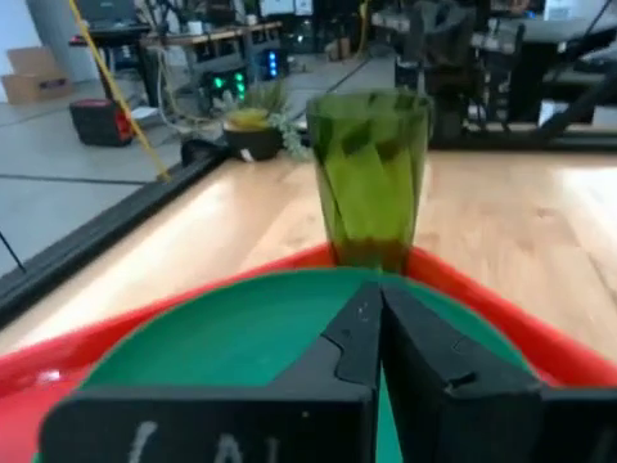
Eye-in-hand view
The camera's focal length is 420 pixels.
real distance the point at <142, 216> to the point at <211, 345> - 275 millimetres
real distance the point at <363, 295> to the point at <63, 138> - 4850 millimetres
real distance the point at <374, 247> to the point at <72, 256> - 301 millimetres
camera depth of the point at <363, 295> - 97 millimetres
